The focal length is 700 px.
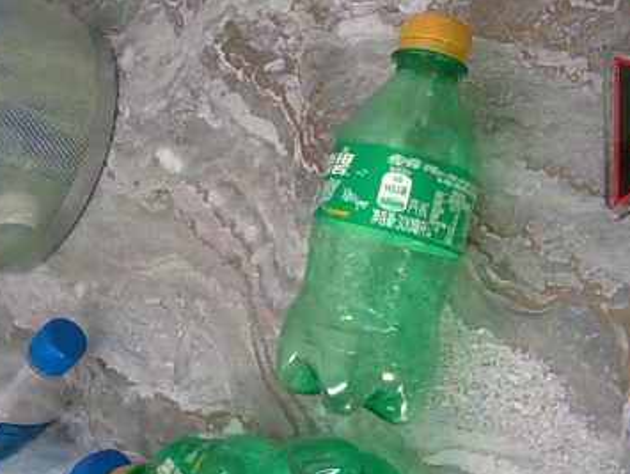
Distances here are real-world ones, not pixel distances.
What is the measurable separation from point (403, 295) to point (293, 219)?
12.8cm

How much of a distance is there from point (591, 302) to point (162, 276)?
251 millimetres

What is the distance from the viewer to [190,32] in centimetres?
45.6

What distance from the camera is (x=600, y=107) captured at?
0.27 metres

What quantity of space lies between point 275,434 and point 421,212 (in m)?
0.15

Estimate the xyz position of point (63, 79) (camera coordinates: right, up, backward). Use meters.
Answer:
(-0.174, 0.109, -0.463)

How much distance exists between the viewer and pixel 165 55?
0.47 metres

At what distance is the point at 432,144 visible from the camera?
10.15 inches

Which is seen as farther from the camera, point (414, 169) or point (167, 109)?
point (167, 109)

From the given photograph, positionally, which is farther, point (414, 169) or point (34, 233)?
point (34, 233)

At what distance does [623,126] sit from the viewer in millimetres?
255

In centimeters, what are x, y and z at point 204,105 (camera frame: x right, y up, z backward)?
(-6.9, 8.3, -42.9)

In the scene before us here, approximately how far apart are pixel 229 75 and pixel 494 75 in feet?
0.59

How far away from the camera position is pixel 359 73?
35.2 centimetres

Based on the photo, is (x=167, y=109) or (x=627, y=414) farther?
(x=167, y=109)

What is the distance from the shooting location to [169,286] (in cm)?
41.4

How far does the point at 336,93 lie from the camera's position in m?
0.36
